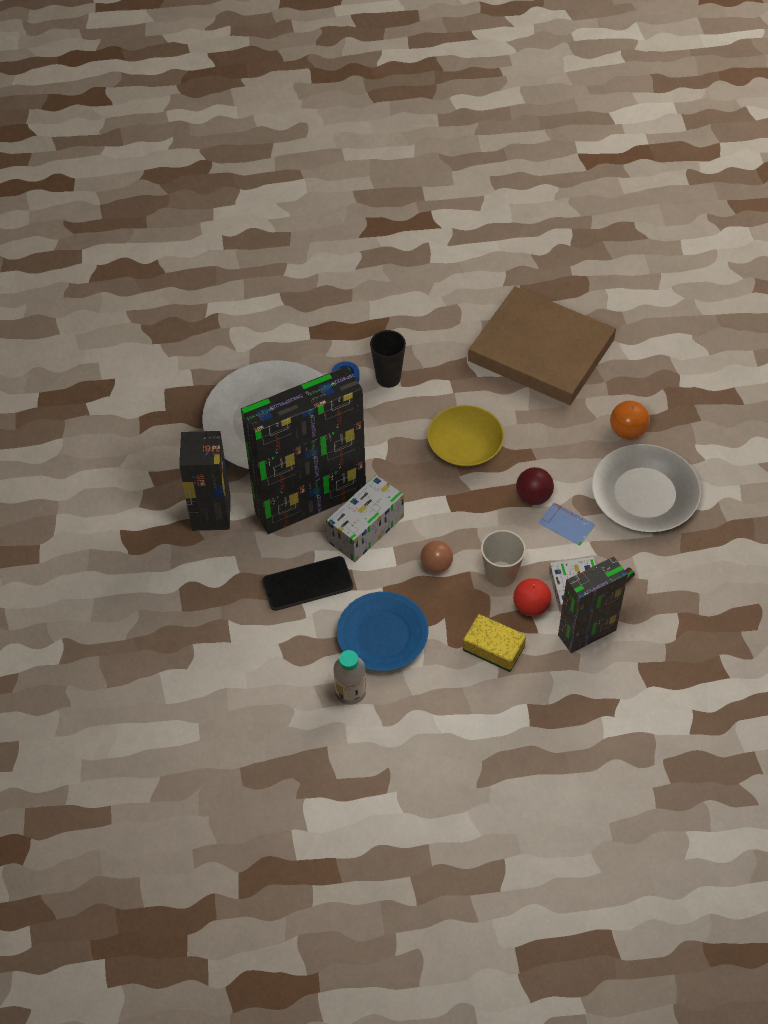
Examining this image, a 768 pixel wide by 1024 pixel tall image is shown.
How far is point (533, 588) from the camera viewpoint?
2675mm

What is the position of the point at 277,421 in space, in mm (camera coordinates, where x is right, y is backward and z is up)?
(-172, -2586, 146)

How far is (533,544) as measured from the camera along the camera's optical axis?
110.11 inches

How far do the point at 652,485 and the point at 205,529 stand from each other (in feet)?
2.62

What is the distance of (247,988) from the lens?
92.67 inches

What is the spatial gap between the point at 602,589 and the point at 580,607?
0.04 metres

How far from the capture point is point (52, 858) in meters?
2.47

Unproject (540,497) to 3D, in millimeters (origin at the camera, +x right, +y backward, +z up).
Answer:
(274, -2801, 25)

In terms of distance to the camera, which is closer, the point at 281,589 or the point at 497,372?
the point at 281,589

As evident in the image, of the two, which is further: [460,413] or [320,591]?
[460,413]

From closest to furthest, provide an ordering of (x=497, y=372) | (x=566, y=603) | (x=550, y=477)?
(x=566, y=603) < (x=550, y=477) < (x=497, y=372)

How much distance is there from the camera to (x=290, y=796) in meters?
2.53

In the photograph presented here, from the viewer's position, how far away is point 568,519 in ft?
9.27

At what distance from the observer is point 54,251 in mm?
3215

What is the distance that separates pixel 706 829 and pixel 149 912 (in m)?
0.87

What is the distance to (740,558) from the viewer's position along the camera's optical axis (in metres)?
2.77

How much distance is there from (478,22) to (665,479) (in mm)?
1312
